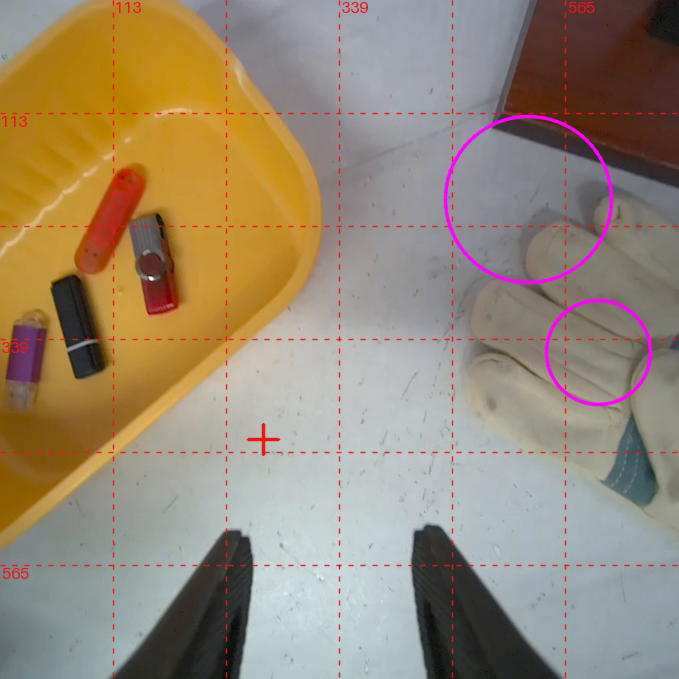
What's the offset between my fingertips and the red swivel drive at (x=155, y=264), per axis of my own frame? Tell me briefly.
Should be 0.102 m to the left, 0.023 m up and 0.149 m forward.
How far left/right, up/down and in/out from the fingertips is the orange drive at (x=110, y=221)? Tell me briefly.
Estimate: 0.131 m to the left, 0.042 m up and 0.166 m forward.
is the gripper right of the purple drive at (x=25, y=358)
yes
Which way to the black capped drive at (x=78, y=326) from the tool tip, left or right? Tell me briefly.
Left, as far as I can tell.
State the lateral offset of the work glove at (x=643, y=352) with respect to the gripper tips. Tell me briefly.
It's 0.170 m to the right.
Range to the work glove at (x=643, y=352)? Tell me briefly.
It's roughly 0.207 m from the lens.
